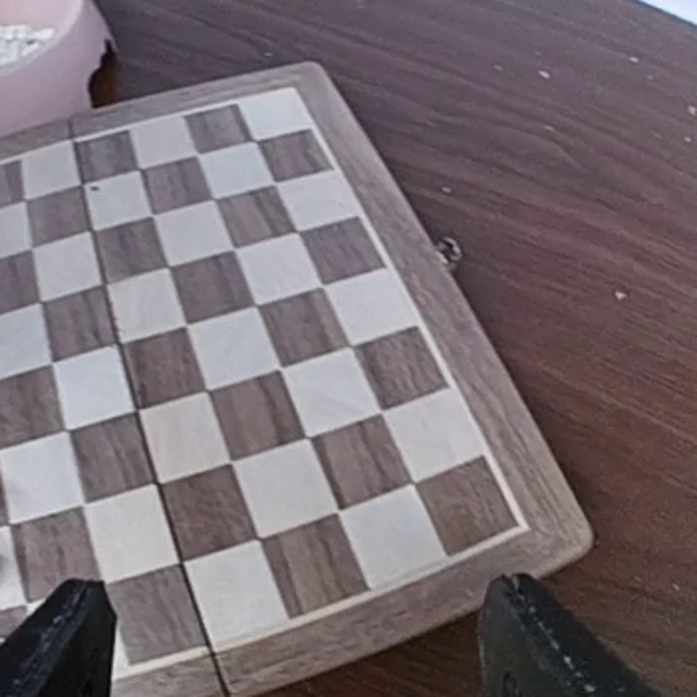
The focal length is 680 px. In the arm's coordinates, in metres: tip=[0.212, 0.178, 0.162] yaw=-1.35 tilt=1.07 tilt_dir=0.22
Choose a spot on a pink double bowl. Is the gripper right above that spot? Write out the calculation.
Pink double bowl: pixel (68, 54)
Where the gripper would land: (294, 661)
Gap right in the picture ≈ -0.123 m
Gap up in the picture ≈ 0.294 m
Picture right, in the arm's axes = (cos(yaw), sin(yaw)) = (cos(-1.35), sin(-1.35)) = (0.219, -0.976)
Picture up, in the arm's axes = (-sin(yaw), cos(yaw)) = (0.976, 0.219)
Move = gap right × picture right + gap up × picture up = -0.123 × (0.219, -0.976) + 0.294 × (0.976, 0.219) = (0.260, 0.184) m
Target = tip + move = (0.212, 0.178) + (0.260, 0.184) = (0.472, 0.362) m
Distance to move = √(0.260² + 0.184²) = 0.319 m
Lined up (within 0.02 m)? 0.319 ≥ 0.02, so no
